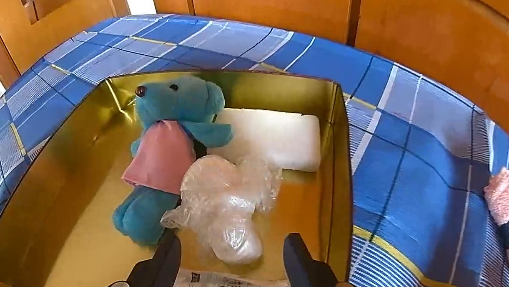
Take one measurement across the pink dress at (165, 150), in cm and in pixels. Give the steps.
Physical span ≈ 5.6 cm
Edge pixels: (149, 187), (178, 123)
Apparent span = √((178 − 149)² + (187 − 123)²) = 70 px
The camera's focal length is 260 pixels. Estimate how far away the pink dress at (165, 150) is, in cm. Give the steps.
Distance = focal length × physical span / apparent span = 260 × 5.6 / 70 = 20.8 cm
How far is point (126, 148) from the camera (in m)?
0.265
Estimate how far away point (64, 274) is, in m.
0.180
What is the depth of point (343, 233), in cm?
13.7
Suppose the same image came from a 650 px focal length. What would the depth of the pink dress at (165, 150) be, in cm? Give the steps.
Distance = focal length × physical span / apparent span = 650 × 5.6 / 70 = 52.0 cm
